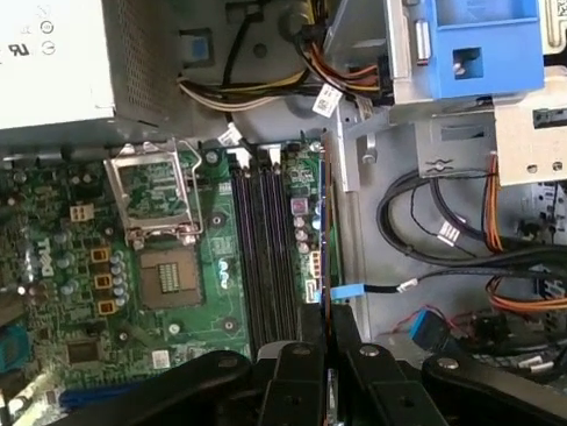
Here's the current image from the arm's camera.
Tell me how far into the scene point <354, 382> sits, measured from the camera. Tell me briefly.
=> Point <354, 382> is at a depth of 4.4 inches.
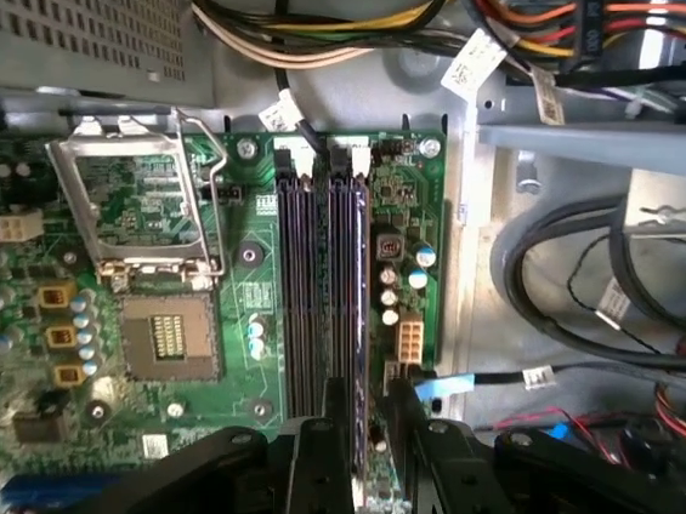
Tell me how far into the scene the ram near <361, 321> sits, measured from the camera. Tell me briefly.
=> The ram near <361, 321> is at a depth of 7.5 inches.
